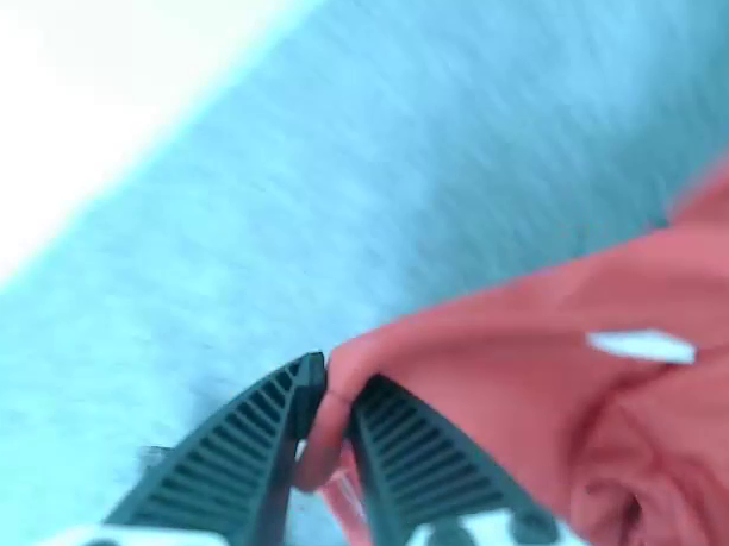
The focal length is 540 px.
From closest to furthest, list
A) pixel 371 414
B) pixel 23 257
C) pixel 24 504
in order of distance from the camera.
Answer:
pixel 371 414, pixel 24 504, pixel 23 257

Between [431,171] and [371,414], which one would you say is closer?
[371,414]

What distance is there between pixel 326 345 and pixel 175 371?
11.2 cm

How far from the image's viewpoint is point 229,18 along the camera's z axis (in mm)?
387

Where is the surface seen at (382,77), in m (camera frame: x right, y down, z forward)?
(0.012, -0.131, 0.362)

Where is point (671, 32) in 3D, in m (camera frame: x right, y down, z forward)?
(0.176, -0.138, 0.311)

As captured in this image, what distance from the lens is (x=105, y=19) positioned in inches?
14.86

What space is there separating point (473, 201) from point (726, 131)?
13.8cm

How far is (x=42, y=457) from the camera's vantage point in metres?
0.387

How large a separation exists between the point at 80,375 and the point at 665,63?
17.04 inches

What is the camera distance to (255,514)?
84mm

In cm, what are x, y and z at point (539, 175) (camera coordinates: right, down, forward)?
(10.3, -5.8, 32.0)

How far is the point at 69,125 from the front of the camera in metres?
0.396

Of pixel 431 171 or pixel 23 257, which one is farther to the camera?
pixel 23 257

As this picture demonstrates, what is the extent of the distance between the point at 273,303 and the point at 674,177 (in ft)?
0.817

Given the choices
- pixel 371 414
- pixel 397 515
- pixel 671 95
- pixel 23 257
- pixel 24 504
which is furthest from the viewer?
pixel 23 257

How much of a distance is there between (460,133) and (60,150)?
294 mm

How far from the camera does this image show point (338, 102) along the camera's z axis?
36.9 centimetres

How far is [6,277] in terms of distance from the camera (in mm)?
426

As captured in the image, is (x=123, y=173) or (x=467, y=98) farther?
(x=123, y=173)

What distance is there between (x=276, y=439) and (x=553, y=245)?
247 millimetres

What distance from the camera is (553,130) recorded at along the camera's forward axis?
322 millimetres

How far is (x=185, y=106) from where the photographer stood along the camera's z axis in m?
0.398
